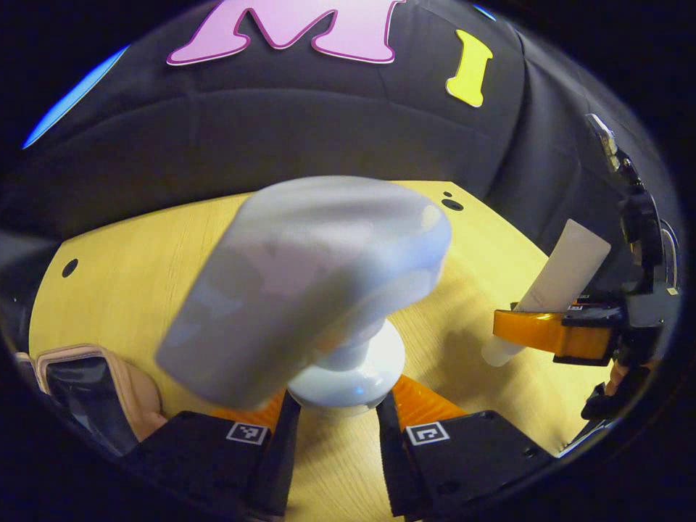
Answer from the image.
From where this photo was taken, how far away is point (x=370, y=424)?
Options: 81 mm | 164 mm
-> 164 mm
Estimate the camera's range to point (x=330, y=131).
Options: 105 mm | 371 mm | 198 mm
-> 371 mm
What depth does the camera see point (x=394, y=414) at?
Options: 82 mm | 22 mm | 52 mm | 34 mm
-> 82 mm
